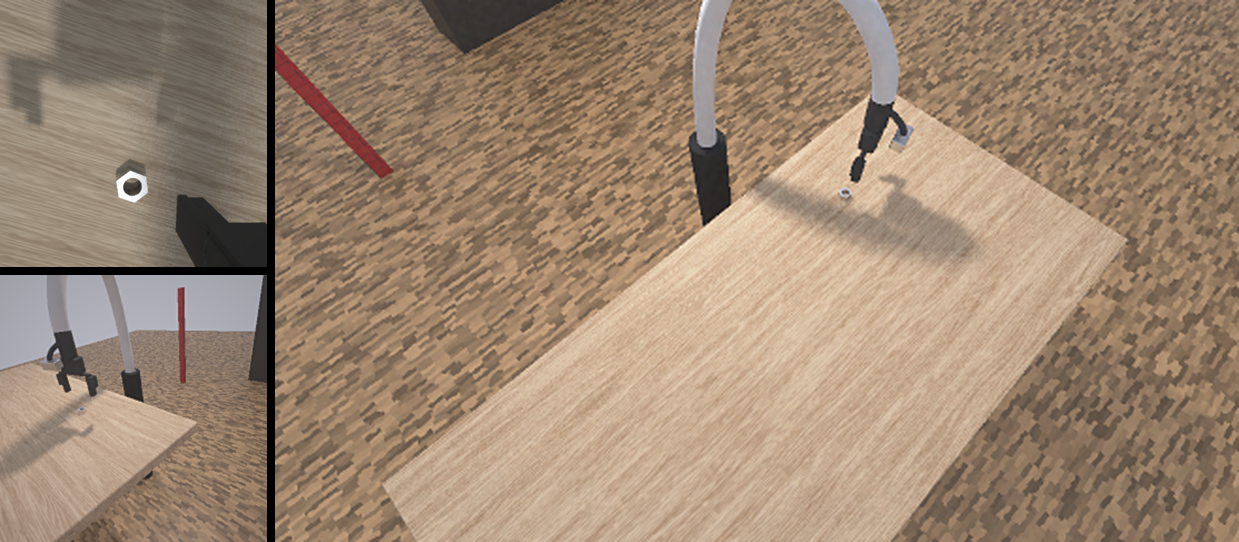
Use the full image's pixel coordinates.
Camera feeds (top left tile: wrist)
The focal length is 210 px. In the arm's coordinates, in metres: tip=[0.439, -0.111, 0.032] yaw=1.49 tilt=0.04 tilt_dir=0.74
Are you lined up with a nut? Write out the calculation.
Nut: at (135, 191)
Where the gripper would land: (92, 162)
Error right in the picture ≈ 0.039 m
Error up in the picture ≈ -0.026 m
Picture right, in the arm's axes = (cos(yaw), sin(yaw)) = (cos(1.49), sin(1.49)) = (0.081, 0.997)
Picture up, in the arm's axes = (-sin(yaw), cos(yaw)) = (-0.997, 0.081)
Move = error right × picture right + error up × picture up = 0.039 × (0.081, 0.997) + (-0.026) × (-0.997, 0.081) = (0.029, 0.037) m
New position = tip + move = (0.439, -0.111) + (0.029, 0.037) = (0.468, -0.074) m
Length of the move = √(0.029² + 0.037²) = 0.047 m
Lined up (within 0.02 m)? 0.047 ≥ 0.02, so no
